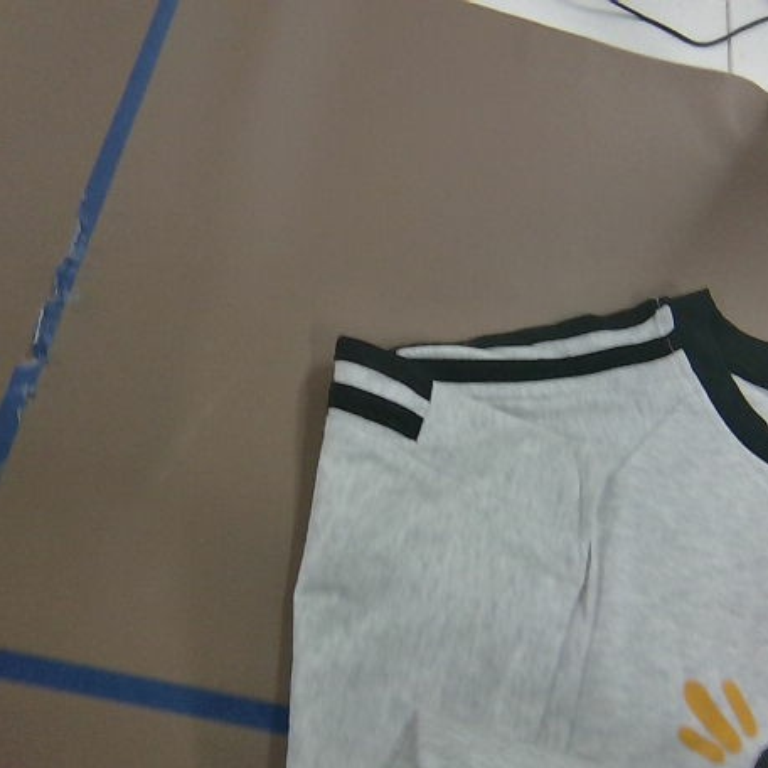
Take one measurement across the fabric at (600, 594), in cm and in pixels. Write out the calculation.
Actual size ~ 20.8 cm
Edge pixels: (600, 319), (600, 765)
Size in the image = 765 - 319 = 446 px
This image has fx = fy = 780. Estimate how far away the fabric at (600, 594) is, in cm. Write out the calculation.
Distance from the camera = focal length * actual size / size in the image = 780 * 20.8 / 446 = 36.4 cm
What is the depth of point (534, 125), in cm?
44.2
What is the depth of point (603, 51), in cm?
47.7
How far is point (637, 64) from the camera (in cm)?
47.8
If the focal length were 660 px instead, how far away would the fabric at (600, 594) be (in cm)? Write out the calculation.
Distance from the camera = focal length * actual size / size in the image = 660 * 20.8 / 446 = 30.8 cm
